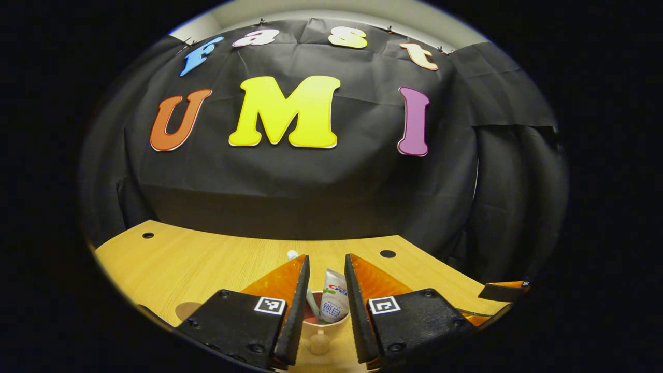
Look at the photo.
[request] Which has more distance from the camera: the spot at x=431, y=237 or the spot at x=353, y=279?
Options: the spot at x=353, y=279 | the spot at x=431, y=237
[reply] the spot at x=431, y=237
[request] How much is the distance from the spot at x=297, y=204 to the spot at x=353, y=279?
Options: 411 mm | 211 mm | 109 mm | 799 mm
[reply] 411 mm
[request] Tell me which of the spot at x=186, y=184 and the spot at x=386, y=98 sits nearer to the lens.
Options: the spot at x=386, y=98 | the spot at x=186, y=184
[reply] the spot at x=186, y=184
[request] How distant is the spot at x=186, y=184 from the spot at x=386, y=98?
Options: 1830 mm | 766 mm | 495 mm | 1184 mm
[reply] 766 mm
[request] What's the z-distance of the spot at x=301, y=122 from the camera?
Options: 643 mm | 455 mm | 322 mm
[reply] 455 mm
